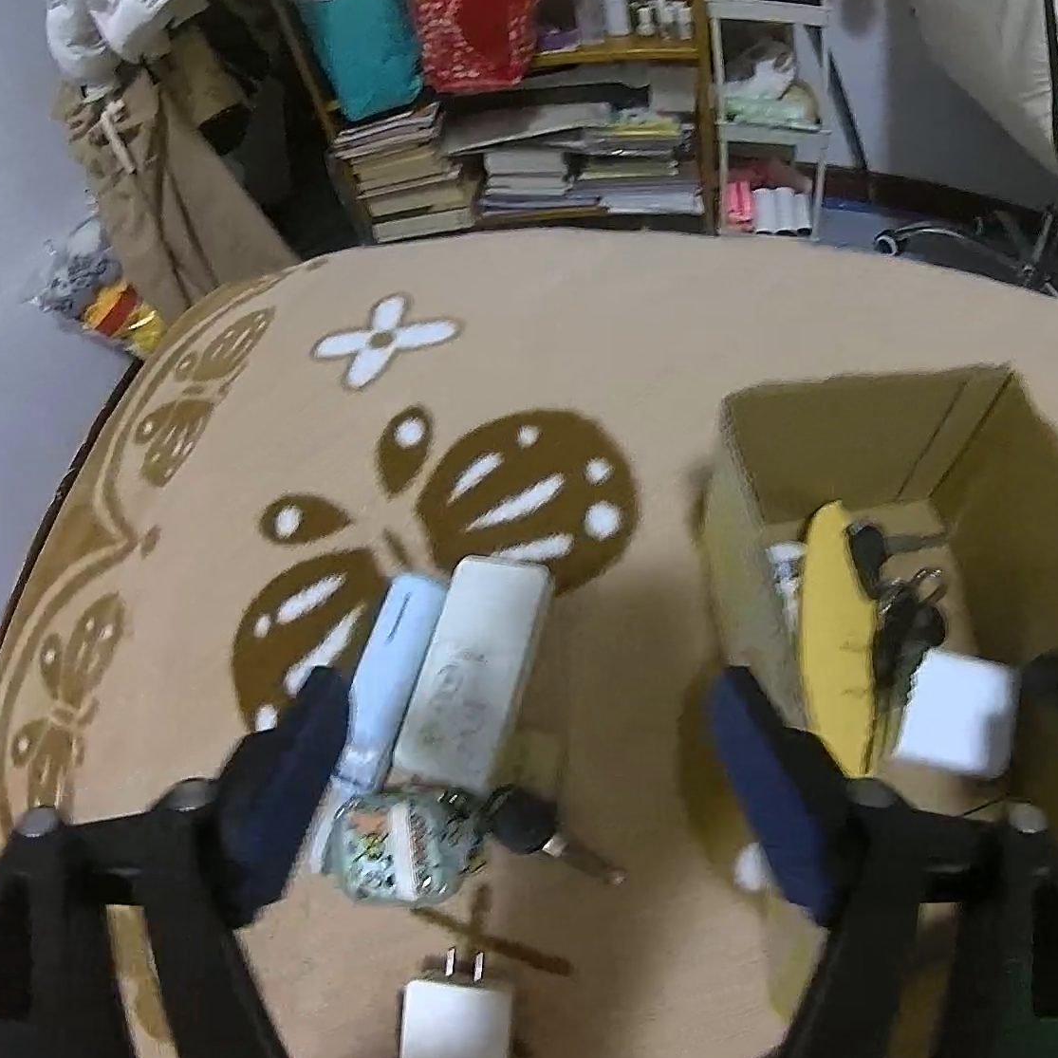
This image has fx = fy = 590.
[INFO] the white box at pixel (480, 659) span: 11.3 cm
[INFO] nearer to lens (the small white cart / the open cardboard box at pixel (851, 431)): the open cardboard box
[INFO] Euclidean the cluttered bookshelf at pixel (521, 140)–the light blue box at pixel (394, 649): 99.4 cm
